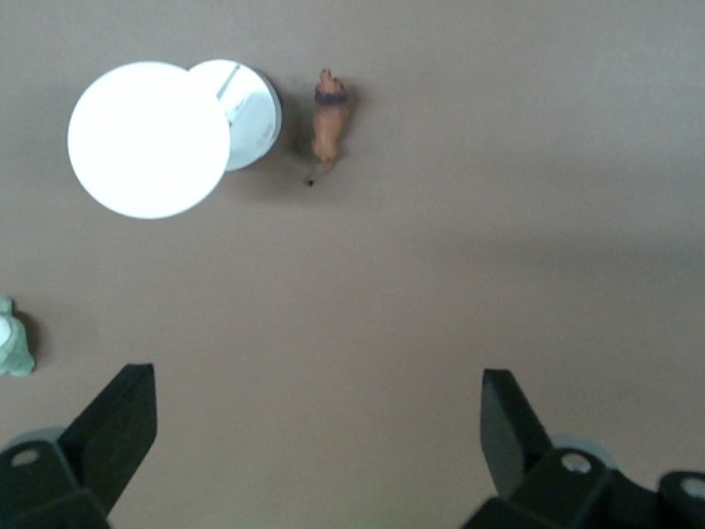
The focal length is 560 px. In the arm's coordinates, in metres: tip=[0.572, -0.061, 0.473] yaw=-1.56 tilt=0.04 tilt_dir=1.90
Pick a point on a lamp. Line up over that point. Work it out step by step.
Lamp: at (156, 131)
Spot straight below the gripper: (363, 203)
Gap right in the image ≈ -0.145 m
Gap up in the image ≈ 0.084 m
Image right, in the arm's axes = (cos(yaw), sin(yaw)) = (cos(-1.56), sin(-1.56)) = (0.011, -1.000)
Image up, in the arm's axes = (-sin(yaw), cos(yaw)) = (1.000, 0.011)
Move = gap right × image right + gap up × image up = -0.145 × (0.011, -1.000) + 0.084 × (1.000, 0.011) = (0.082, 0.146) m
Target = tip + move = (0.572, -0.061) + (0.082, 0.146) = (0.654, 0.085) m
Length of the move = √(0.082² + 0.146²) = 0.167 m
Lined up before the move (within 0.02 m)? 0.167 ≥ 0.02, so no
